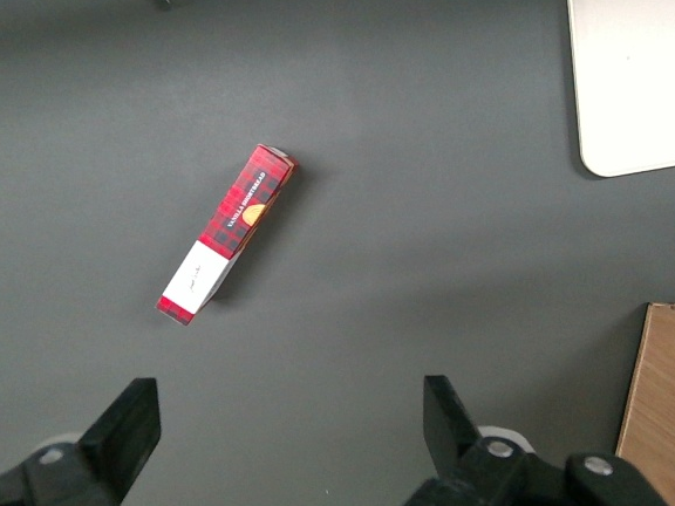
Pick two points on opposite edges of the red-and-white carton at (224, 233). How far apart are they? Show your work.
Actual size ≈ 4.5 cm
Endpoints: (208, 223), (243, 245)
Size in pixels = √((243 − 208)² + (245 − 223)²) = 41 px
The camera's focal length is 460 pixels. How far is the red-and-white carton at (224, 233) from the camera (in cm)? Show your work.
Depth = focal length × actual size / size in pixels = 460 × 4.5 / 41 = 50.5 cm
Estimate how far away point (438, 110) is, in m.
0.522
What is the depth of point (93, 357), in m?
0.579
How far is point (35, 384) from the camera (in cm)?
58.6
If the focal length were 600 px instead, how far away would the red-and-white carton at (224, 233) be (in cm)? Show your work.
Depth = focal length × actual size / size in pixels = 600 × 4.5 / 41 = 65.9 cm
